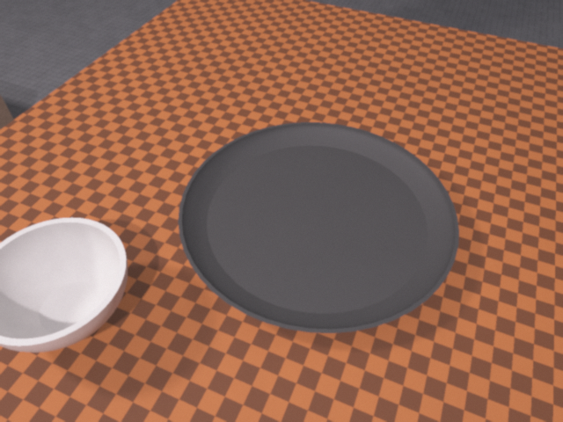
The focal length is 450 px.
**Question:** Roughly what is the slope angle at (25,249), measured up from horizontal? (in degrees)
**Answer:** 73

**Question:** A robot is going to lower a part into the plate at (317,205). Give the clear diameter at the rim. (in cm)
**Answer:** 21.0

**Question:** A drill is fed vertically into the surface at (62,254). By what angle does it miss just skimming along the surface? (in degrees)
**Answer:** 35

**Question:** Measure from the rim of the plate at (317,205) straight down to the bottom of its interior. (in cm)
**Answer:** 1.2

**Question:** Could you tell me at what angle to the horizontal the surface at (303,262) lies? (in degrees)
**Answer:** 0

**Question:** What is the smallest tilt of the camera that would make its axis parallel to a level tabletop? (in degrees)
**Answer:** 48

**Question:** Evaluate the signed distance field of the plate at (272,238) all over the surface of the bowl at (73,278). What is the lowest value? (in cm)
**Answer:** 4.1

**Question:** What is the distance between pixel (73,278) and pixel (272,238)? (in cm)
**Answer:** 14.5

